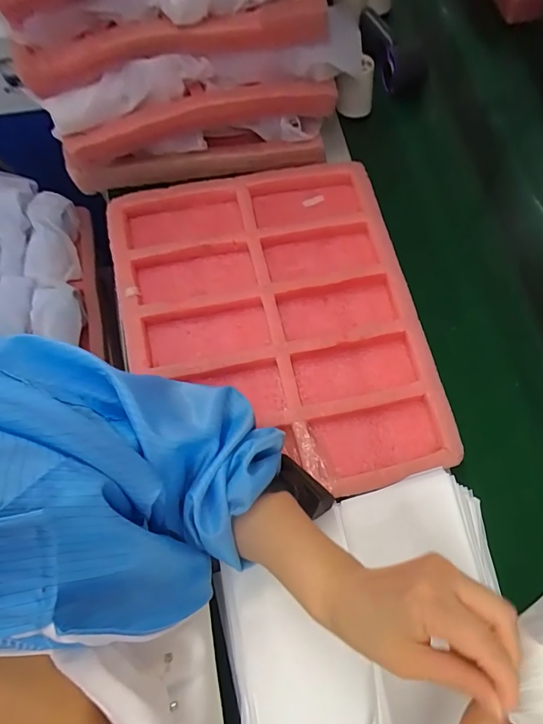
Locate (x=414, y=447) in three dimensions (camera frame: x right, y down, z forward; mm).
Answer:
(162, 99, 425)

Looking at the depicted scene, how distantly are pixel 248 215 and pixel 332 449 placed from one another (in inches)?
13.44

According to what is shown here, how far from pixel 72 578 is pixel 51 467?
5.8 cm

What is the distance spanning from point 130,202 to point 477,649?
24.34 inches

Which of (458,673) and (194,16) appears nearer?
(458,673)

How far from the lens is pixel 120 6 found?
1.774 feet

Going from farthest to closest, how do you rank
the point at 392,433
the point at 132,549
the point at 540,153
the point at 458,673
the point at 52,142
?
the point at 52,142 > the point at 540,153 > the point at 392,433 > the point at 132,549 > the point at 458,673

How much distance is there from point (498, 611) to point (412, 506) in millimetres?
188

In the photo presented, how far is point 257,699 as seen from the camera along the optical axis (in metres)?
0.32

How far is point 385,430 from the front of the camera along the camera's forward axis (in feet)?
1.44

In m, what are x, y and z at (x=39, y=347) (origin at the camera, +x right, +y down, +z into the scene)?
(-0.154, 0.001, 0.342)

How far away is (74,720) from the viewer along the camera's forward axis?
0.20m

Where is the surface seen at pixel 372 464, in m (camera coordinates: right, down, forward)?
(0.115, 0.118, 0.428)

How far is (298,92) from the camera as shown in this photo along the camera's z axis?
0.60 meters

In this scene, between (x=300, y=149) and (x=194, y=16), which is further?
(x=300, y=149)

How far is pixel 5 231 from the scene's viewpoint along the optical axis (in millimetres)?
841

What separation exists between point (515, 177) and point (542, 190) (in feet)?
0.19

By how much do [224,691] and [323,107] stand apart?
695 millimetres

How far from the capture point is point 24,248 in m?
0.84

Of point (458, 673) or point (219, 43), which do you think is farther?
point (219, 43)

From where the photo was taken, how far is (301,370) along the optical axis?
49.5 cm

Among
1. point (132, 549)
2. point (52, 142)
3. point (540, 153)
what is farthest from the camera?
point (52, 142)

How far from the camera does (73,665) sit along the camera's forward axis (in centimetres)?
20.9
